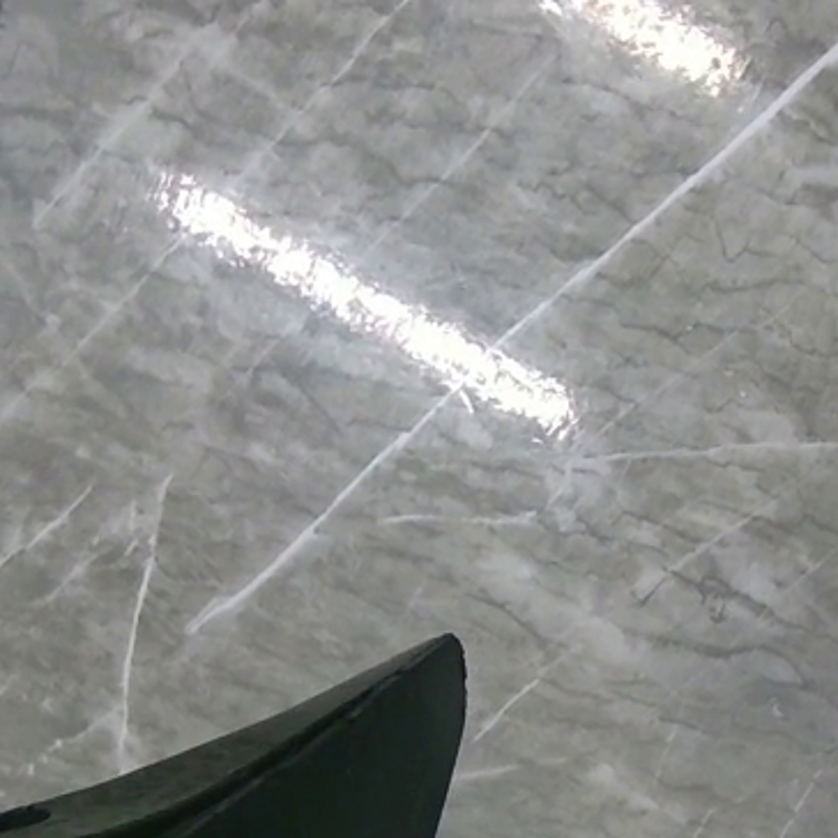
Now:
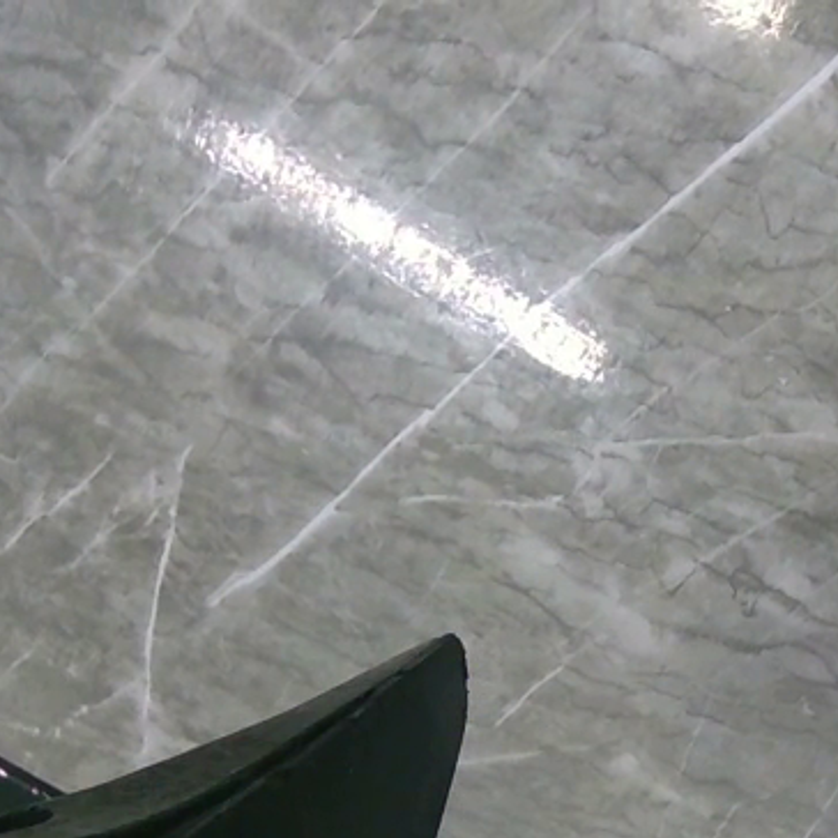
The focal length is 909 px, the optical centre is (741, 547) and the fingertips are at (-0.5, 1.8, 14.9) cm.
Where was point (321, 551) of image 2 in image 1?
[300, 574]
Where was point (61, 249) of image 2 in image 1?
[46, 288]
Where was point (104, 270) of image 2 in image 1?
[88, 307]
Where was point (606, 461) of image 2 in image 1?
[577, 476]
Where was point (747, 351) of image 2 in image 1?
[708, 367]
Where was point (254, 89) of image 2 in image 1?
[237, 133]
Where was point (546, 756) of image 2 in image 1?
[524, 769]
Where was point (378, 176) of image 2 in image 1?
[356, 212]
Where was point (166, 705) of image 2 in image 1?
[143, 736]
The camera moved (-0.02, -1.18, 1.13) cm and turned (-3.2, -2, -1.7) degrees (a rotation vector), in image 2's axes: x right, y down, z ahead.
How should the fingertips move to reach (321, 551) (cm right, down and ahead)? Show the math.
Same point in image 1: (300, 574)
Lens distortion: small
With the camera's turn undone = (300, 574) rotated by (3.2, 2, 1.7) degrees = (339, 511)
Disparity in y = 511 - 551 = -40 px
Pixels from centre = 511 - 547 = -36 px
Depth = (focal length * move down - pixels from centre * move ahead) / disparity = (909 * (-1.18) - (-36) * 1.13) / (-40) = (-1072.62 - (-40.68)) / (-40) = -1031.94 / (-40) = 25.8 cm
Right of the camera = (x - centre x) * depth / focal length = (321 - 741) * 25.8 / 909 = -11.9 cm
Down from the camera = (y - centre y) * depth / focal length = (551 - 547) * 25.8 / 909 = 0.1 cm
Offset = (right, down, depth) - fingertips = (-11.9, 0.1, 25.8) - (-0.5, 1.8, 14.9) = (-11.4, -1.7, 10.9) cm
Is that point where the fingertips would close? no
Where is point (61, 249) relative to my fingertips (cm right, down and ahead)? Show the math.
Same point in image 1: (46, 288)
Lens distortion: small
With the camera's turn undone = (46, 288) rotated by (3.2, 2, 1.7) degrees = (92, 220)
Disparity in x = 92 - 61 = 31 px
Pixels from centre = 92 - 741 = -649 px
Depth = (focal length * move right - pixels from centre * move ahead) / disparity = (909 * (-0.02) - (-649) * 1.13) / 31 = (-18.18 - (-733.37)) / 31 = 715.19 / 31 = 23.1 cm
Right of the camera ≈ -17.6 cm
Down from the camera ≈ -7.7 cm
Offset = (right, down, depth) - fingertips = (-17.6, -7.7, 23.1) - (-0.5, 1.8, 14.9) = (-17.1, -9.5, 8.2) cm
Is that point where the fingertips would close? no
